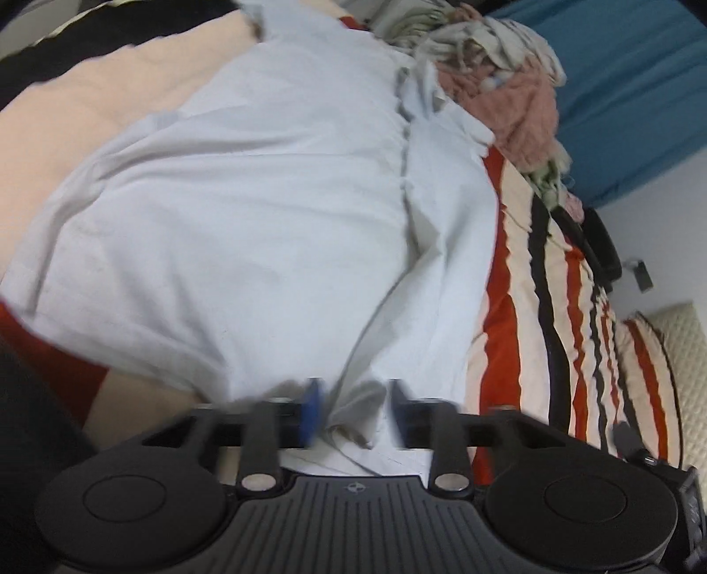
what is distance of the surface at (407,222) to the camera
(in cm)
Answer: 29.4
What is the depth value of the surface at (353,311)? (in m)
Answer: 0.222
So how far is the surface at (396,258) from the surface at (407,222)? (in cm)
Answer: 5.2
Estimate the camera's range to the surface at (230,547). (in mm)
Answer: 41
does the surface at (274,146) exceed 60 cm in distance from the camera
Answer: no
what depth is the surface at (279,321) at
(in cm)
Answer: 18.7
